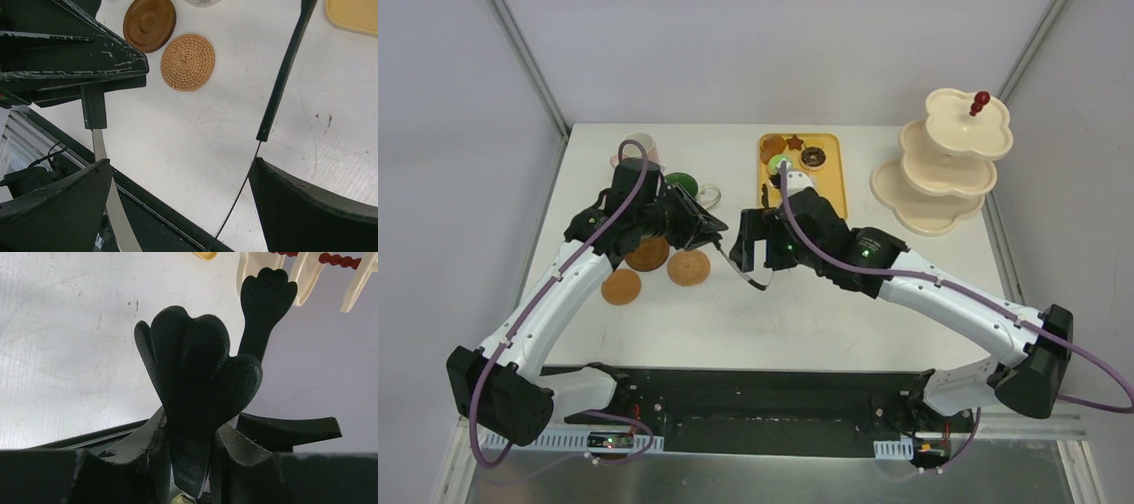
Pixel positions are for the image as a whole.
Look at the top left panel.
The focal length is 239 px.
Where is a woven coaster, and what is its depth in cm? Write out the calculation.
Location: (187, 62)
Edge pixels: (187, 33), (187, 91)
Apparent span = 91 - 33 = 58 px
Actual span: about 9.8 cm
Depth = focal length * actual span / apparent span = 239 * 9.8 / 58 = 40.4 cm
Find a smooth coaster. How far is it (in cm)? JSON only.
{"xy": [149, 17], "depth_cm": 43.4}
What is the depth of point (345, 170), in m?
0.307
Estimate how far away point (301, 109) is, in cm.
33.1
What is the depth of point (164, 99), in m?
0.424
